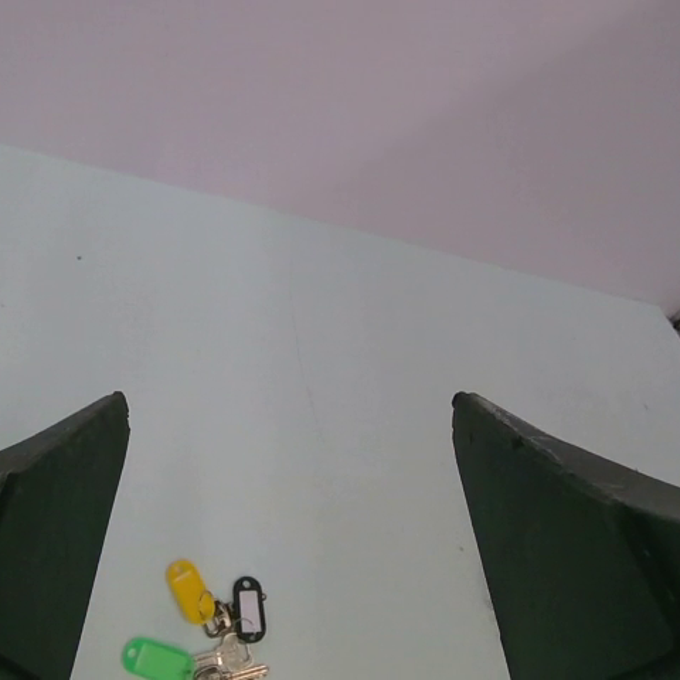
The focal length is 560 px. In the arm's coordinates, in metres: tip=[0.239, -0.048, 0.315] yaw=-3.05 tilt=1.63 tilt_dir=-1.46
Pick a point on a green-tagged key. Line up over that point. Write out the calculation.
Green-tagged key: at (150, 659)
Going straight down, the gripper lands at: (152, 674)
Offset right in the image: about -0.002 m
Offset up in the image: about 0.006 m
Image right, in the arm's axes = (cos(yaw), sin(yaw)) = (cos(-3.05), sin(-3.05)) = (-0.996, -0.091)
Image up, in the arm's axes = (-sin(yaw), cos(yaw)) = (0.091, -0.996)
Move = offset right * image right + offset up * image up = -0.002 * (-0.996, -0.091) + 0.006 * (0.091, -0.996) = (0.003, -0.006) m
Target = tip + move = (0.239, -0.048) + (0.003, -0.006) = (0.242, -0.054) m
Distance to move = sqrt(0.003^2 + (-0.006)^2) = 0.007 m
Lined up already (within 0.02 m)? 0.007 < 0.02, so yes
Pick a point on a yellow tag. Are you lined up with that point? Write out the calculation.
Yellow tag: at (194, 598)
Going straight down, the gripper lands at: (152, 674)
Offset right in the image: about 0.021 m
Offset up in the image: about 0.047 m
Image right, in the arm's axes = (cos(yaw), sin(yaw)) = (cos(-3.05), sin(-3.05)) = (-0.996, -0.091)
Image up, in the arm's axes = (-sin(yaw), cos(yaw)) = (0.091, -0.996)
Move = offset right * image right + offset up * image up = 0.021 * (-0.996, -0.091) + 0.047 * (0.091, -0.996) = (-0.017, -0.049) m
Target = tip + move = (0.239, -0.048) + (-0.017, -0.049) = (0.222, -0.097) m
Distance to move = sqrt((-0.017)^2 + (-0.049)^2) = 0.052 m
Lined up (within 0.02 m)? 0.052 >= 0.02, so no
